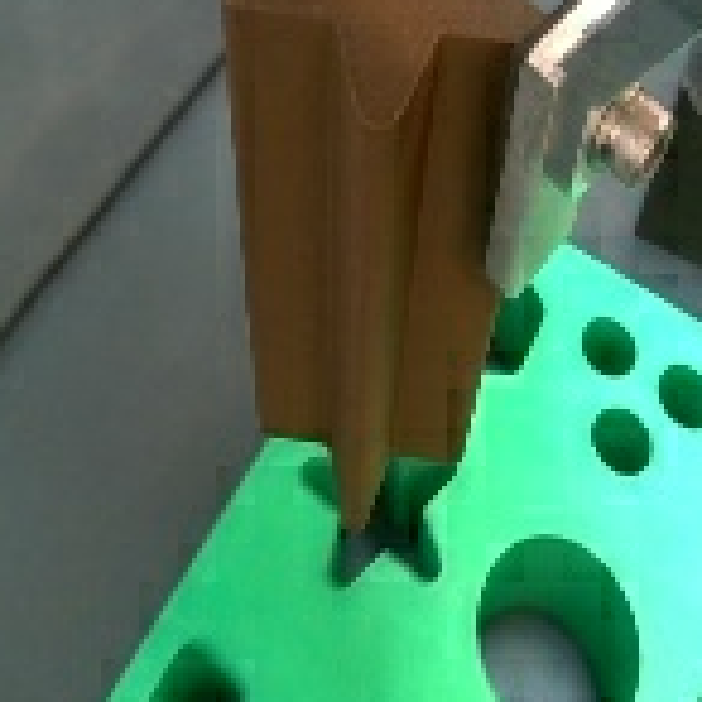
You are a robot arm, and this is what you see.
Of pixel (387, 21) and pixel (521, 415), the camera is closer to pixel (387, 21).
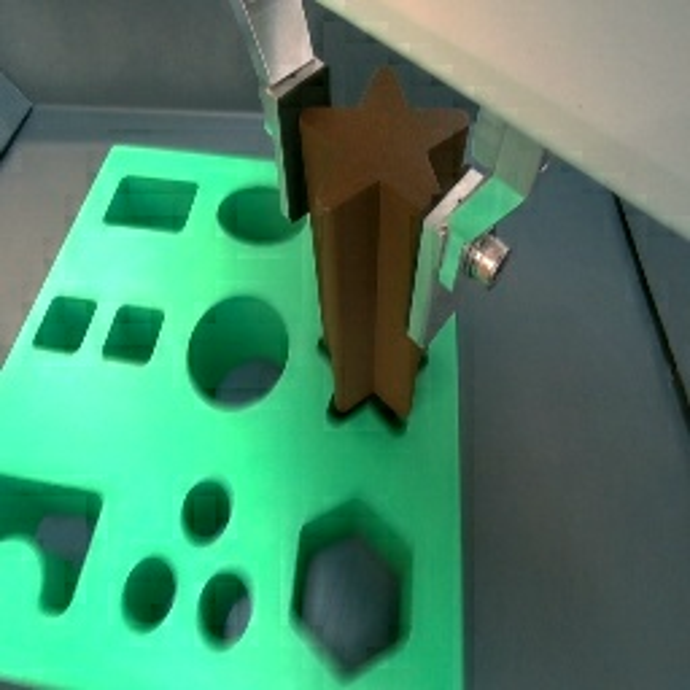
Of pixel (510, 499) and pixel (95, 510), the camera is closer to pixel (95, 510).
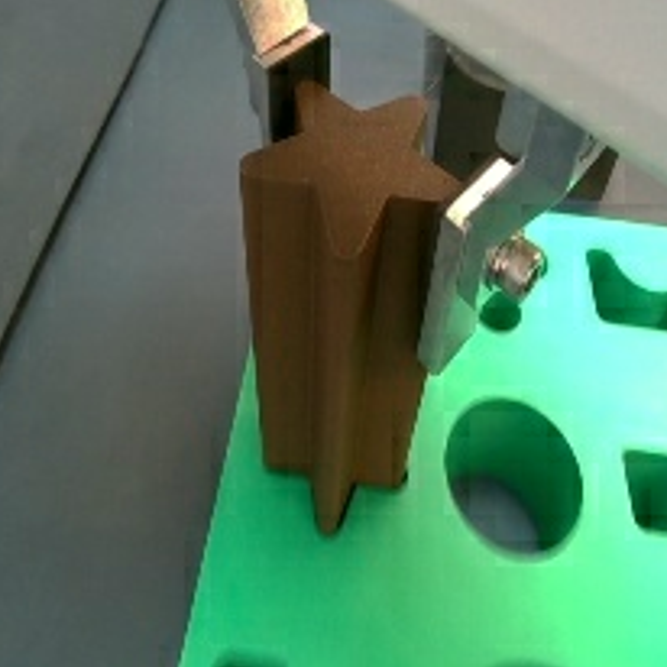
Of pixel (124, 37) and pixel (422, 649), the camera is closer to pixel (422, 649).
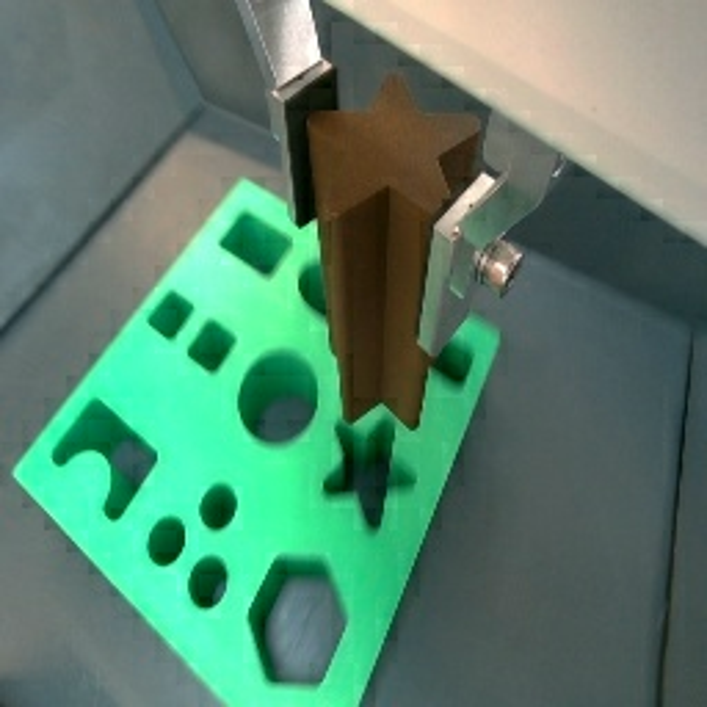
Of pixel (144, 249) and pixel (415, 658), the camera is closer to pixel (415, 658).
